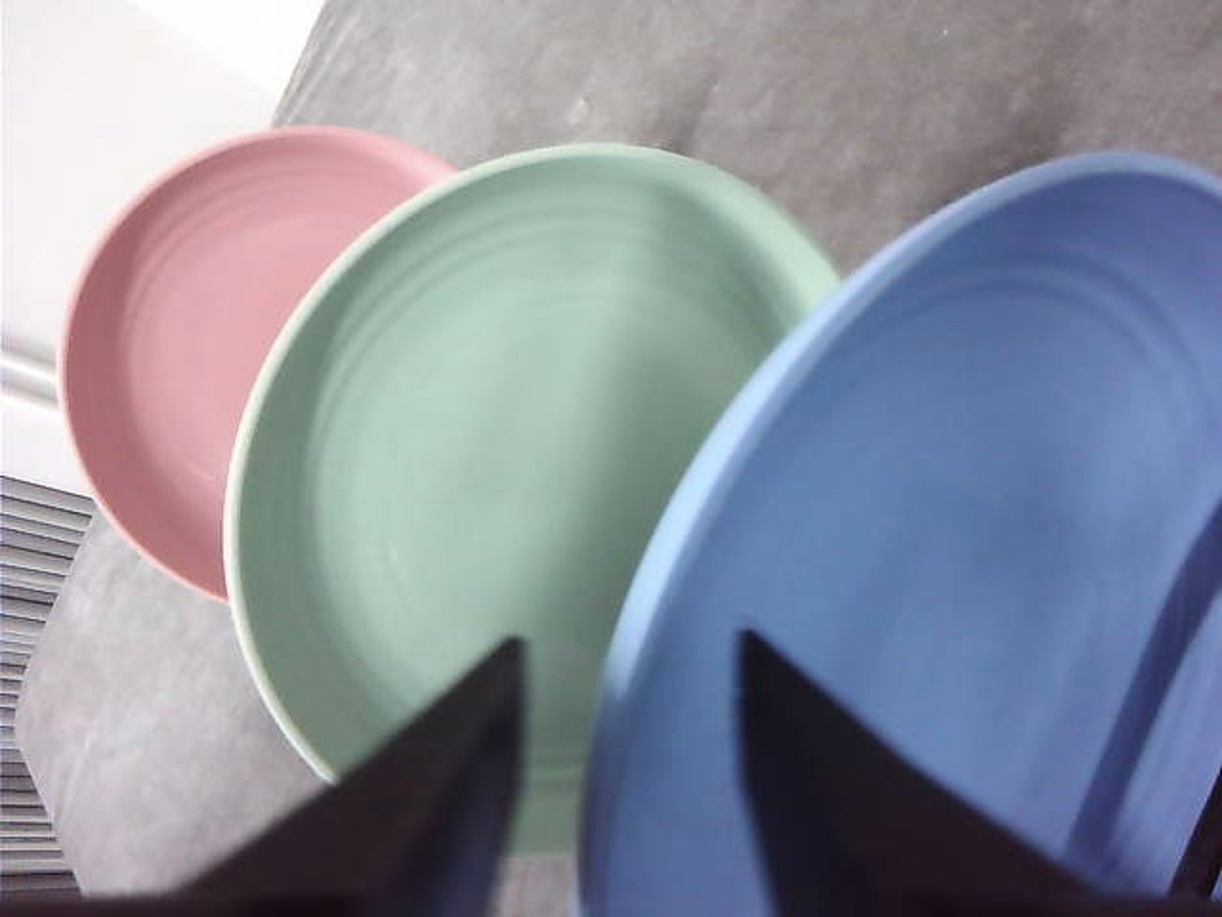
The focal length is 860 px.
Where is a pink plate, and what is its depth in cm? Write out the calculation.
Position in the image: (193, 281)
Edges: (111, 514), (318, 127)
Span in the image = sqrt((318 - 111)^2 + (514 - 127)^2) = 439 px
Physical span: about 16.7 cm
Depth = focal length * physical span / span in the image = 860 * 16.7 / 439 = 32.7 cm
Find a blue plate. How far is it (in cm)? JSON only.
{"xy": [957, 495], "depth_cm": 15.7}
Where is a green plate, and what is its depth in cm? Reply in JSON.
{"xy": [482, 409], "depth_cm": 23.8}
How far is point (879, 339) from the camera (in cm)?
13.2
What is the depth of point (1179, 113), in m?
0.28
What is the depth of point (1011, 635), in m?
0.17
